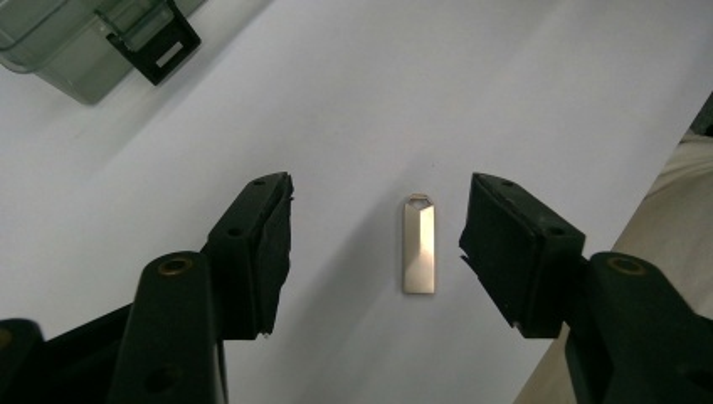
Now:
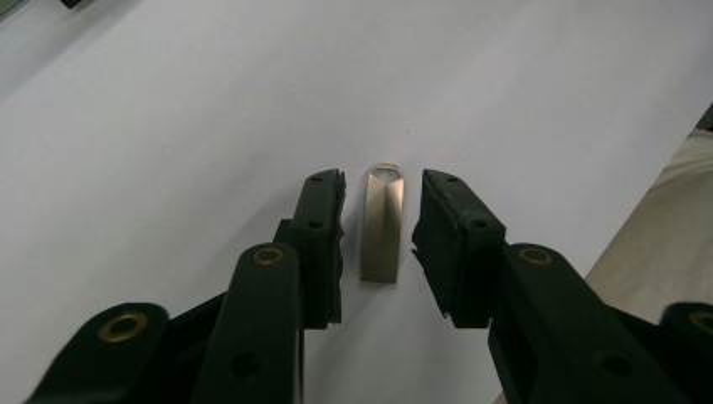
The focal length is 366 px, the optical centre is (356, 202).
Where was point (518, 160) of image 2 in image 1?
[528, 183]
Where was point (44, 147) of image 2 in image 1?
[142, 198]
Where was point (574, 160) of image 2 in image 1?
[575, 180]
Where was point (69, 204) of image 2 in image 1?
[165, 243]
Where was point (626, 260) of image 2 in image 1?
hidden
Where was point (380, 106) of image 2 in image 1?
[409, 146]
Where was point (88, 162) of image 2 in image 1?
[176, 208]
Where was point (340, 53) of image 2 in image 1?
[372, 103]
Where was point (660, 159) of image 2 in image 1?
[650, 173]
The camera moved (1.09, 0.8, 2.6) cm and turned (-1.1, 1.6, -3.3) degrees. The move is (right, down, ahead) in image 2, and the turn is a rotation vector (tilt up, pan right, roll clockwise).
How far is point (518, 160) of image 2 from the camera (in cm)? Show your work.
In image 1: (528, 183)
Lens distortion: small
With the camera's turn undone = (528, 183) rotated by (1.1, -1.6, 3.3) degrees = (517, 186)
Disparity in y = 186 − 160 = 26 px
Pixels from centre = 186 − 202 = -16 px
Depth = (focal length × move down − pixels from centre × move ahead) / disparity = (366 × 0.8 − (-16) × 2.6) / 26 = (292.8 − (-41.6)) / 26 = 334.4 / 26 = 12.9 cm
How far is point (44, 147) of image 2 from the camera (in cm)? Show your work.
In image 1: (142, 198)
Lens distortion: small
With the camera's turn undone = (142, 198) rotated by (1.1, -1.6, 3.3) degrees = (129, 178)
Disparity in x = 129 − 44 = 85 px
Pixels from centre = 129 − 356 = -227 px
Depth = (focal length × move right − pixels from centre × move ahead) / disparity = (366 × 1.09 − (-227) × 2.6) / 85 = (398.94 − (-590.2)) / 85 = 989.14 / 85 = 11.6 cm
